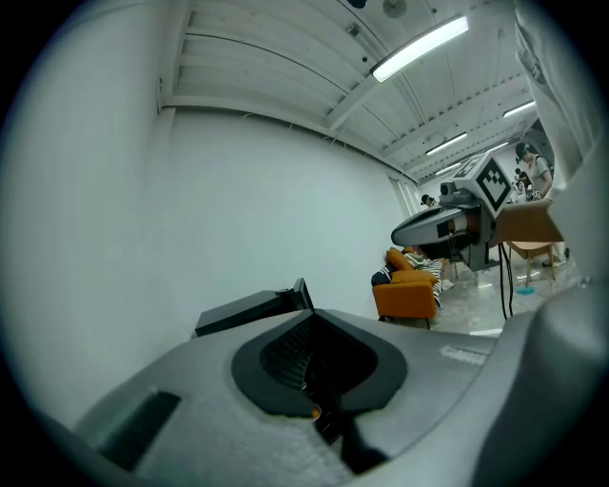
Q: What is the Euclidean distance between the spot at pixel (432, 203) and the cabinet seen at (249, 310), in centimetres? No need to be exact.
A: 378 cm.
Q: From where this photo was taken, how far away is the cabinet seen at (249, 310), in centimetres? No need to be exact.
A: 50 cm.
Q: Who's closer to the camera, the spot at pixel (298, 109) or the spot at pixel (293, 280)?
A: The spot at pixel (293, 280).
